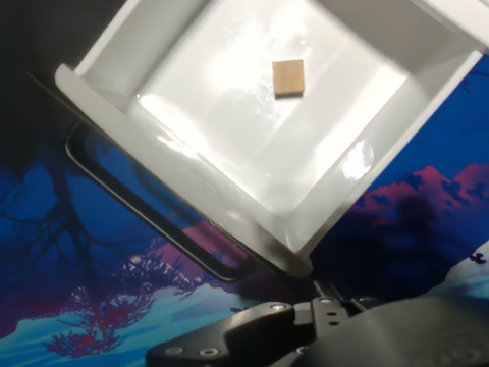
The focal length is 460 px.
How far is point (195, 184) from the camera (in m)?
0.242
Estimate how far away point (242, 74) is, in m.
0.316
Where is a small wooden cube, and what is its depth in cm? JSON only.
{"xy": [288, 69], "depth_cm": 29.5}
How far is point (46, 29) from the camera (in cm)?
41.2
